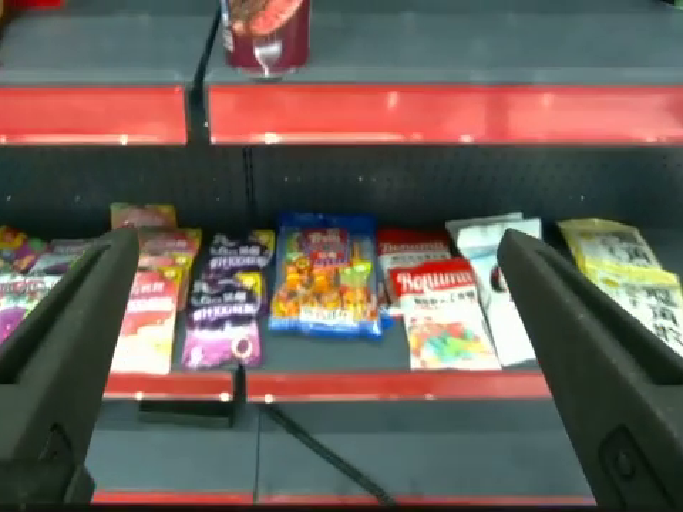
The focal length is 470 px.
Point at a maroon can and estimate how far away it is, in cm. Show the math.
Position in the image: (266, 23)
Edge pixels: (224, 39), (309, 39)
Apparent span = 309 - 224 = 85 px
Physical span ~ 6.1 cm
Distance from the camera = focal length * physical span / apparent span = 470 * 6.1 / 85 = 33.7 cm
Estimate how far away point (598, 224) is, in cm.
79.4
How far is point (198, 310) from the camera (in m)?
0.669
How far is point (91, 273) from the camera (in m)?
0.105
